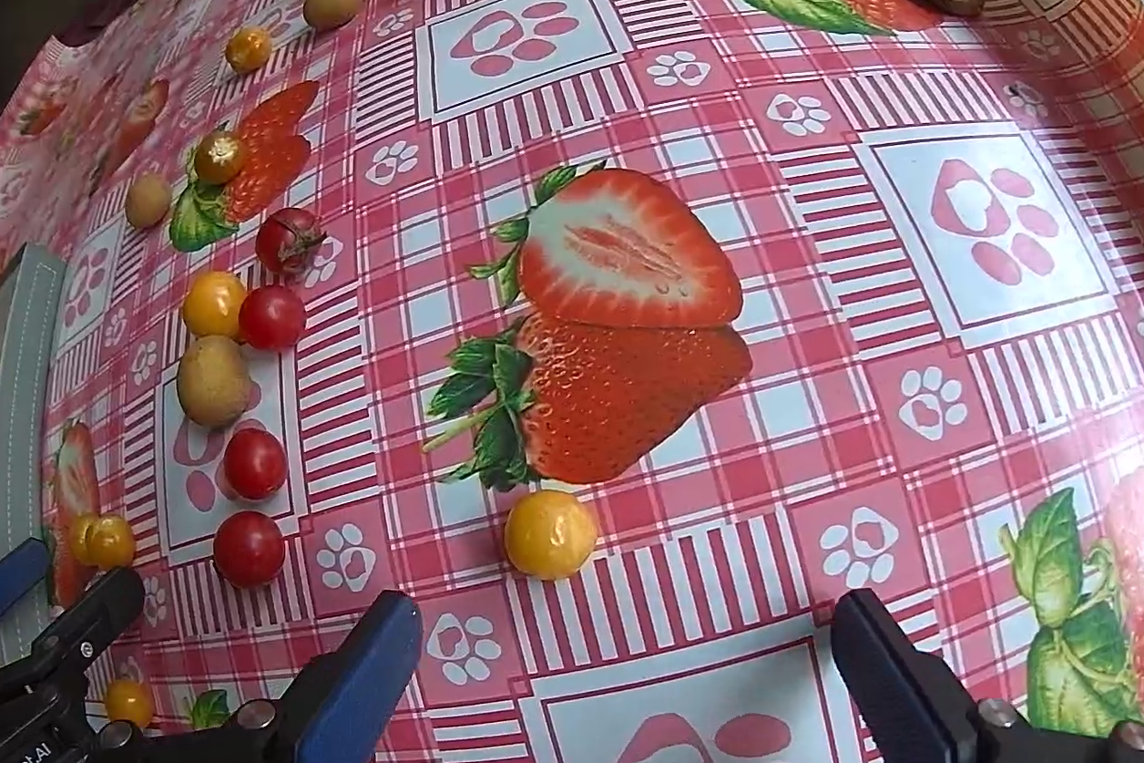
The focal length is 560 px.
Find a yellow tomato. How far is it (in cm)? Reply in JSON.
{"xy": [549, 537], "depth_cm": 11.4}
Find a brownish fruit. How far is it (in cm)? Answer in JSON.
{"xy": [331, 5], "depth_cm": 16.7}
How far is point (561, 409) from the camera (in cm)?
13.3
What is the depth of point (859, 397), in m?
0.125
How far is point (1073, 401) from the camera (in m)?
0.117
